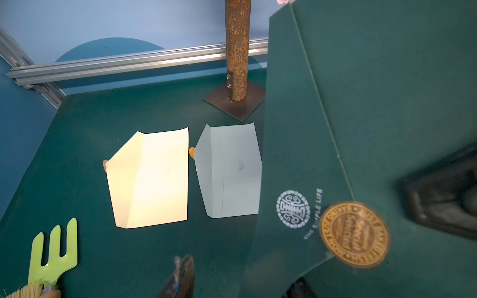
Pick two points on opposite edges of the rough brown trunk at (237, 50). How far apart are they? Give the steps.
Actual size: about 4.6 cm
Opposite edges: (226, 50), (248, 50)
Apparent size = 248 - 226 = 22 px
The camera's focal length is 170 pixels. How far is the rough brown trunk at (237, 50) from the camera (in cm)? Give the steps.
Distance from the camera = focal length * actual size / apparent size = 170 * 4.6 / 22 = 35.5 cm
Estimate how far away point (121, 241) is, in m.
0.29
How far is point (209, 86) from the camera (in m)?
0.49
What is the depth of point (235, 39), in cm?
32.9
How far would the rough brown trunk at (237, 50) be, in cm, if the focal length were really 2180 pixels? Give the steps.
Distance from the camera = focal length * actual size / apparent size = 2180 * 4.6 / 22 = 455.8 cm
